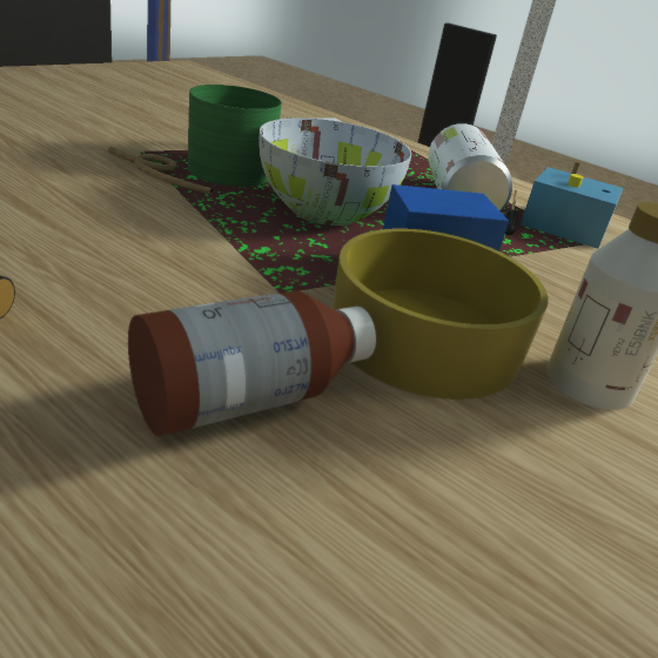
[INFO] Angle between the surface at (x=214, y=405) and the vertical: 6°
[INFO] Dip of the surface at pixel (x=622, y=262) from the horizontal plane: 57°
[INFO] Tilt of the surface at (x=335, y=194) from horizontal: 70°
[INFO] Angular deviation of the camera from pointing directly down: 59°
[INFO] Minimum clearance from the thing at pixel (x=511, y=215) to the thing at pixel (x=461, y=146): 0.01 metres
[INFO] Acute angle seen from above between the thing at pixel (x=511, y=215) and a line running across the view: 73°
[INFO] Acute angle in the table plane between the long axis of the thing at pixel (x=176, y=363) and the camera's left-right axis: 31°
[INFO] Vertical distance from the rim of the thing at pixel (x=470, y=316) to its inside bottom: 0.05 metres
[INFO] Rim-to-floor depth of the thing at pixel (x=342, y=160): 0.06 metres
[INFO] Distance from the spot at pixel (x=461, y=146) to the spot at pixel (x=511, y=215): 0.08 metres
